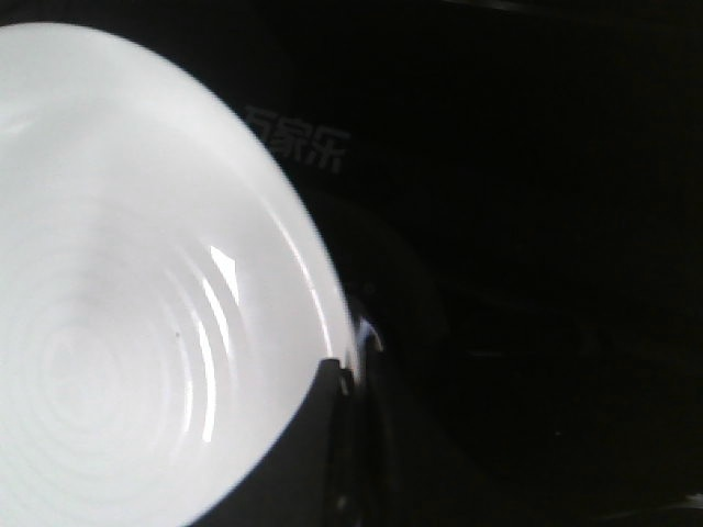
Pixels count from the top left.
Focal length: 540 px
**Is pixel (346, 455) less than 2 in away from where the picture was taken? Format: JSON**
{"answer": false}

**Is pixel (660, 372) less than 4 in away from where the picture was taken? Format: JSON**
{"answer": false}

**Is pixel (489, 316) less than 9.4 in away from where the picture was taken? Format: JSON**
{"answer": true}

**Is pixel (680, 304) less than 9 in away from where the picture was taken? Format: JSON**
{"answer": true}

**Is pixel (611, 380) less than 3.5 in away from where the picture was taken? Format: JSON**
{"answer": false}

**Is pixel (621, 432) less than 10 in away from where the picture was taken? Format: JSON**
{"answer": true}

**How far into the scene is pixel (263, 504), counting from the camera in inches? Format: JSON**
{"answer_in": 2.6}

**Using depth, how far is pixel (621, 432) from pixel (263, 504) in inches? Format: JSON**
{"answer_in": 4.8}

